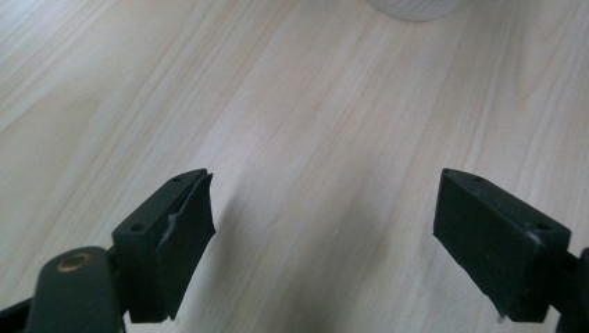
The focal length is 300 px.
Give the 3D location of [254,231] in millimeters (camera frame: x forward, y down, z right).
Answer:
(121, 26, -16)

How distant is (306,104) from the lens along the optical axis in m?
0.137

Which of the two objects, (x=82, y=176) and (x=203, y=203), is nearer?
(x=203, y=203)

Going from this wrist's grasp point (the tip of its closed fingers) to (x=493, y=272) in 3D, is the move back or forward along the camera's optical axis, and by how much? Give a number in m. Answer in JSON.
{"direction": "back", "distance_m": 0.043}

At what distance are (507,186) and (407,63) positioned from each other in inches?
2.82

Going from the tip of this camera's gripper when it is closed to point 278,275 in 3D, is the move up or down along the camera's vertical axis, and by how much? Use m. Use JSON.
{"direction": "down", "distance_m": 0.035}

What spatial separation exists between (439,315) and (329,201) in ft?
0.198

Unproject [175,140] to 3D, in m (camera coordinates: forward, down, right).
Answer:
(0.130, -0.011, -0.051)

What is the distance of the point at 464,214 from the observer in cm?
7.9

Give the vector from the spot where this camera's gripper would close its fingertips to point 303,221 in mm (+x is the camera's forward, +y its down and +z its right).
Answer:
(10, 15, -6)

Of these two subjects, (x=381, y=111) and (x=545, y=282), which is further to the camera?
(x=381, y=111)

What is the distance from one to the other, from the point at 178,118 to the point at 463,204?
0.114m

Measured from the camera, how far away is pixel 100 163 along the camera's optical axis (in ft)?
0.412

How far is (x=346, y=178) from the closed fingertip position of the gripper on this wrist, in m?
0.020

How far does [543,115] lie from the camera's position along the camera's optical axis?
140 millimetres

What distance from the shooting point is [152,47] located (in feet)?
0.464

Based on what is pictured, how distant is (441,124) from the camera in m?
0.137

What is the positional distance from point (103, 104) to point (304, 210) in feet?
0.329

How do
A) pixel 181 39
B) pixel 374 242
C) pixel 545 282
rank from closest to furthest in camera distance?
pixel 545 282, pixel 374 242, pixel 181 39

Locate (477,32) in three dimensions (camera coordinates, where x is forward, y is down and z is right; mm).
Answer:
(152, -68, 93)

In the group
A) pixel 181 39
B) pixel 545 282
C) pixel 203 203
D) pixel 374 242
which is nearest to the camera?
pixel 545 282

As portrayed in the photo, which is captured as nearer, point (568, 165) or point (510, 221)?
point (510, 221)

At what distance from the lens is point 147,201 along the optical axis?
7.3cm

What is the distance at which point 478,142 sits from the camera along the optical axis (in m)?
0.135

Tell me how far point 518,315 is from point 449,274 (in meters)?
0.057

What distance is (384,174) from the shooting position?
13.0 centimetres

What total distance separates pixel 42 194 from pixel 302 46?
12.9 centimetres
